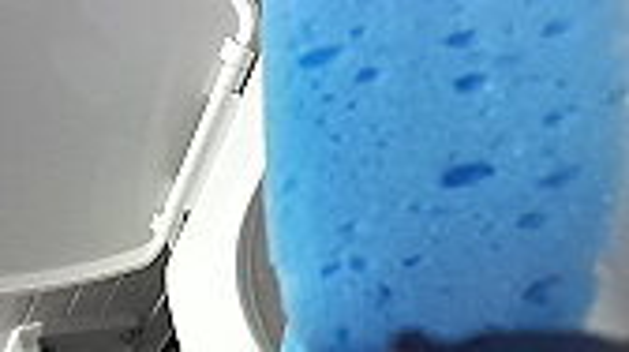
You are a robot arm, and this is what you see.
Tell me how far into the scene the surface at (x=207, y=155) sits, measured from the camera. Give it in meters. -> 0.323 m
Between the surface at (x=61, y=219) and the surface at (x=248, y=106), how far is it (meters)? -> 0.202 m
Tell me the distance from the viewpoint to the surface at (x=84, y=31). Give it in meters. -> 0.258 m
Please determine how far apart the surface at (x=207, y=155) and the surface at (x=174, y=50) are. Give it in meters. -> 0.100 m
